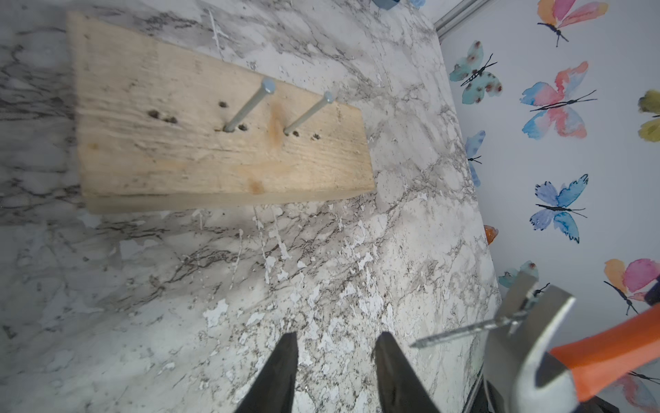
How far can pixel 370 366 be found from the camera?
9.47 inches

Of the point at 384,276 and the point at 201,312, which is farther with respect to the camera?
the point at 384,276

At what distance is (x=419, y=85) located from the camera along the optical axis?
46.2 centimetres

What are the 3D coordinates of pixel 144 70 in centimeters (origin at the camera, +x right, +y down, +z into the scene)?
(-9.6, -6.6, 11.7)

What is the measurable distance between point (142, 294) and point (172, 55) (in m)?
0.126

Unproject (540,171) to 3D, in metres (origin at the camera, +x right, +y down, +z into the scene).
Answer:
(0.492, -0.086, 0.550)

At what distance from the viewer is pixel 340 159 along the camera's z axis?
20.4 centimetres

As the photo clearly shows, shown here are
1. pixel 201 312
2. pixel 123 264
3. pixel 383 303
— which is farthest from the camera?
pixel 383 303

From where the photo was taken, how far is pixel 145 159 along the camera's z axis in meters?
0.111

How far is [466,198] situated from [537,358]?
489mm

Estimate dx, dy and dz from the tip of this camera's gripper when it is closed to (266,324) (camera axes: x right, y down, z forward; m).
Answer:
(-0.051, 0.030, 0.080)

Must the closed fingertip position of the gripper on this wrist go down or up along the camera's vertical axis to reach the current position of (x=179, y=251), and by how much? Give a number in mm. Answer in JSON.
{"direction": "up", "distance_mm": 26}

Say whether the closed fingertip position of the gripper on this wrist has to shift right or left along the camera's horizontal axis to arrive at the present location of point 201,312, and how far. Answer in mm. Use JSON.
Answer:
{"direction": "left", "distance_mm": 85}

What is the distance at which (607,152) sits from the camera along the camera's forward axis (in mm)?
477

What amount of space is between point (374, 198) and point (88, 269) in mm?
254

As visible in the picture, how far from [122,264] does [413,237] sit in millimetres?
321

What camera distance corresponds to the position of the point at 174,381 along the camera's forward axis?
13.4 cm

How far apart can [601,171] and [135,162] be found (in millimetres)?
758

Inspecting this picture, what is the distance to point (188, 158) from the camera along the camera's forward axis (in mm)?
123

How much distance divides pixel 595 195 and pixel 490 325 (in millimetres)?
621

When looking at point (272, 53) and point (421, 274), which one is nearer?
point (272, 53)

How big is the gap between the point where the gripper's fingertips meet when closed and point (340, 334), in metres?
0.139

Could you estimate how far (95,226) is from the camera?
0.404ft

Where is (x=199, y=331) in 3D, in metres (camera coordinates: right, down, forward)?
(-0.085, 0.071, 0.146)

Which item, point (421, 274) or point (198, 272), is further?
point (421, 274)

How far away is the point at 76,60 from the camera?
101 millimetres

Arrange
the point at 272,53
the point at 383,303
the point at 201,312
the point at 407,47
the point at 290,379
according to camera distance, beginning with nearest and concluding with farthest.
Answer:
1. the point at 290,379
2. the point at 201,312
3. the point at 272,53
4. the point at 383,303
5. the point at 407,47
